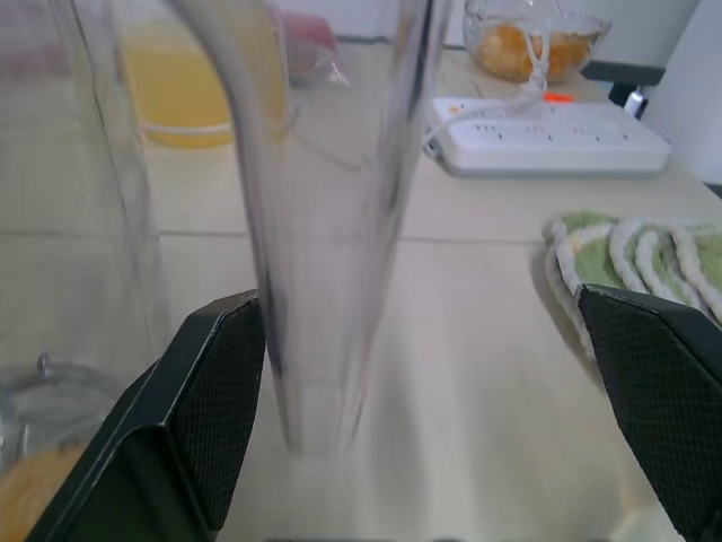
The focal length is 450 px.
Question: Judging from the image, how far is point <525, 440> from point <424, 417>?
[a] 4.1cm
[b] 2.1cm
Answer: a

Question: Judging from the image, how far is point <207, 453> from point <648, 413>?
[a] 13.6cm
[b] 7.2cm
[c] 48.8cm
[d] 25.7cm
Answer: b

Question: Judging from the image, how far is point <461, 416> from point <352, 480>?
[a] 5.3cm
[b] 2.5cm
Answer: a

